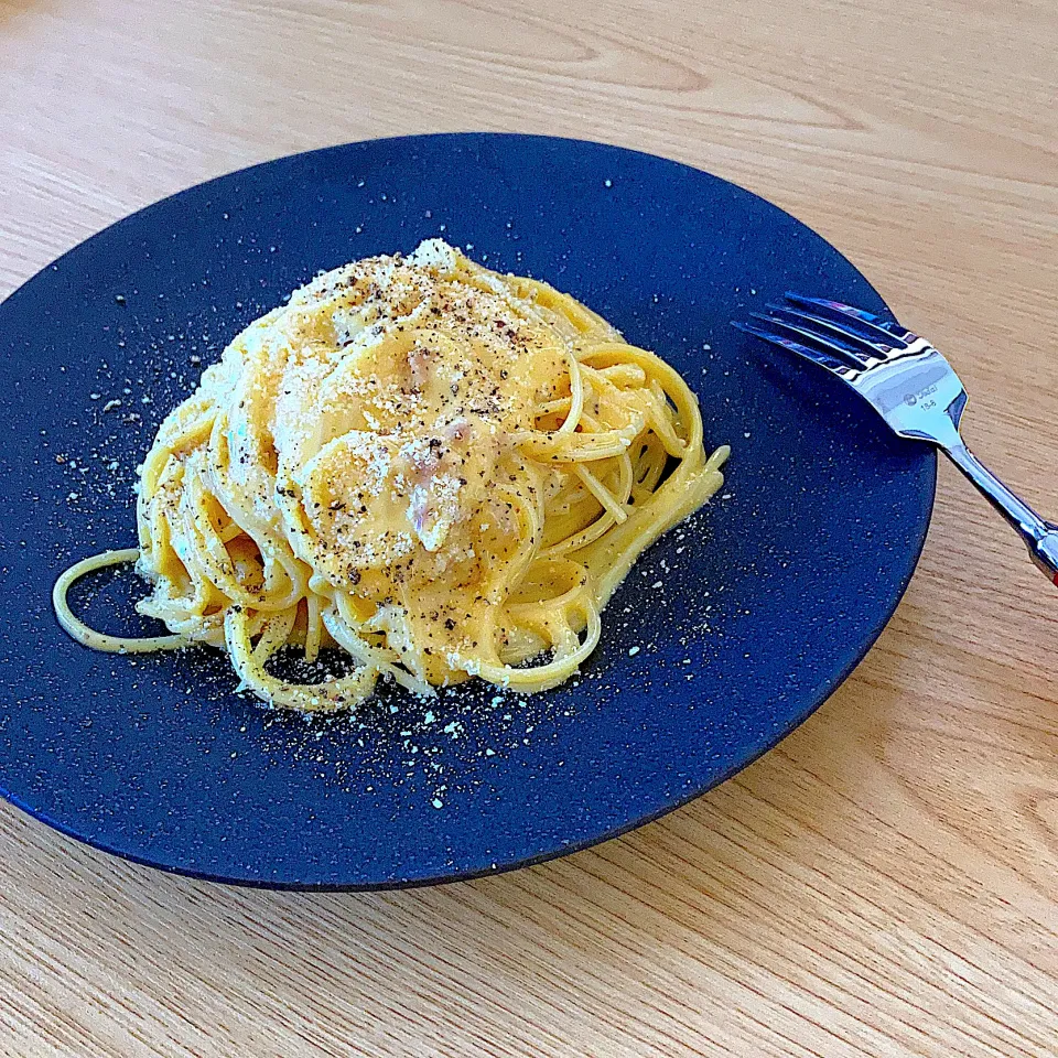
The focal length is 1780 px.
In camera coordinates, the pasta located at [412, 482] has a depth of 45.6 cm.
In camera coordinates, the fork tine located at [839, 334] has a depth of 48.3 cm.
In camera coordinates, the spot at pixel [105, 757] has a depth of 42.2 cm.
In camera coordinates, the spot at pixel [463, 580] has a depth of 47.2 cm.
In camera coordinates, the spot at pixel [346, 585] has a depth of 46.0 cm.
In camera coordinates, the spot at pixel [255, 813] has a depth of 40.8 cm.
